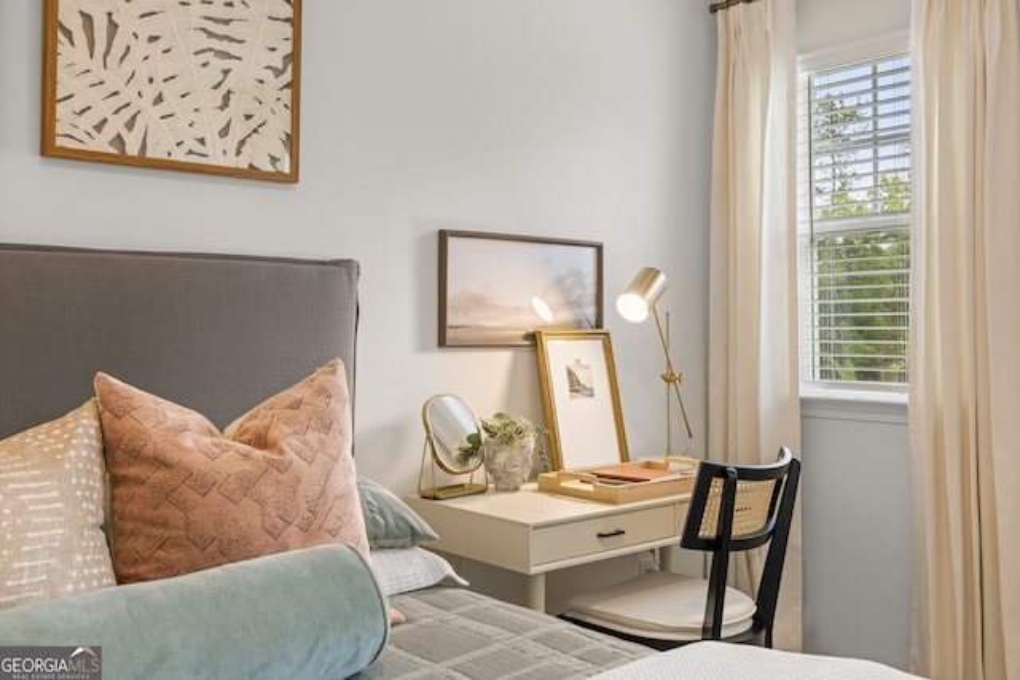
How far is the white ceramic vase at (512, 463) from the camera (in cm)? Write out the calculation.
Opposite edges: (517, 440), (517, 491)
Physical span ≈ 15.2 cm
Span in pixels = 491 - 440 = 51 px
Focal length ≈ 910 px
Distance from the camera = focal length · physical span / span in pixels = 910 · 15.2 / 51 = 271.2 cm
